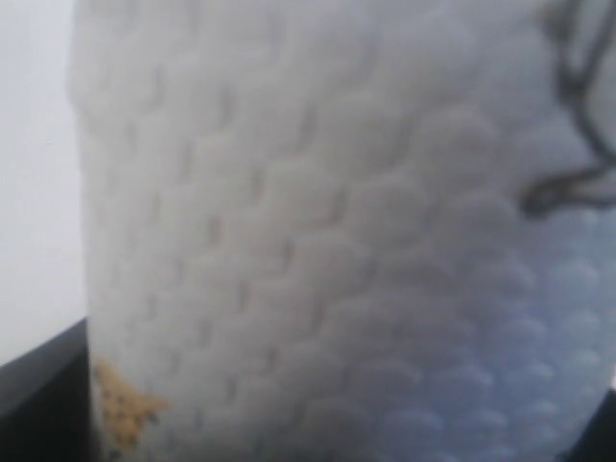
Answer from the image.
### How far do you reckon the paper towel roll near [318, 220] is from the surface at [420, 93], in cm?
1.7 cm

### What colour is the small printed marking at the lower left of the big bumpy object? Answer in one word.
Orange

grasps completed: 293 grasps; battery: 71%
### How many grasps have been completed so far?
293 grasps

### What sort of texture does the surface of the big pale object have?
It is embossed with a repeating pattern of raised, rounded bumps.

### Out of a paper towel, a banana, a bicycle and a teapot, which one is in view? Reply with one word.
Towel

